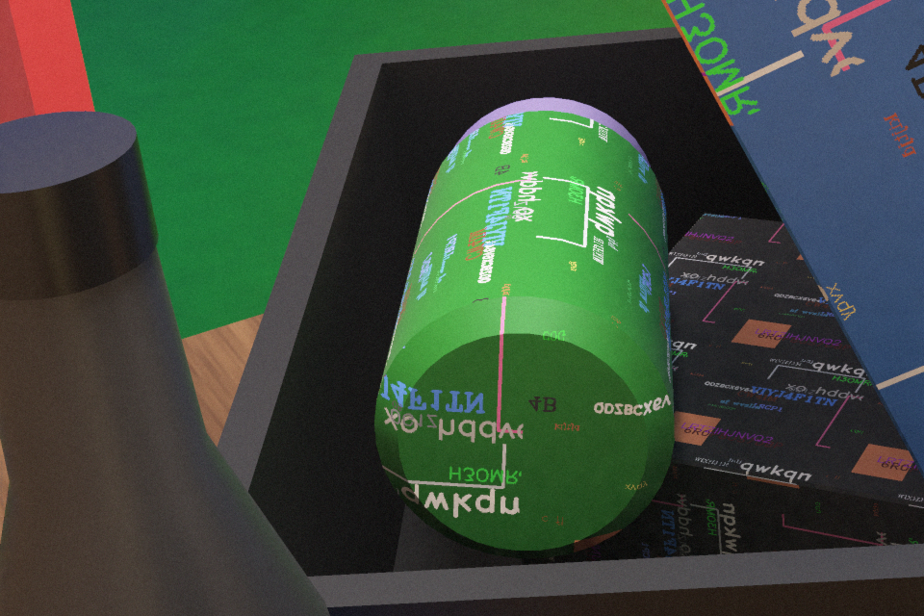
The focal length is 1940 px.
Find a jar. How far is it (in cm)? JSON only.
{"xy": [533, 338], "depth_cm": 42.0}
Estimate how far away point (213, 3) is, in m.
3.493
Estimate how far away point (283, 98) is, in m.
3.025
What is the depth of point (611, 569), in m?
0.365
